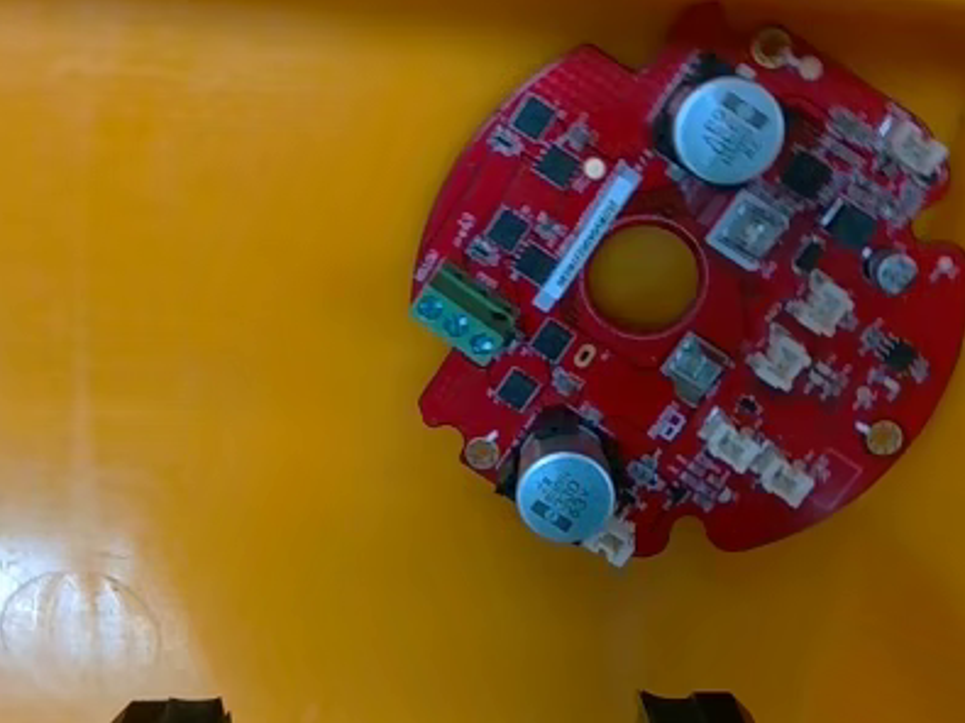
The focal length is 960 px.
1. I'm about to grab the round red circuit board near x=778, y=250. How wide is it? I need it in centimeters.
around 9.1 cm
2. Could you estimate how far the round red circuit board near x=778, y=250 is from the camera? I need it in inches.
around 6.2 in
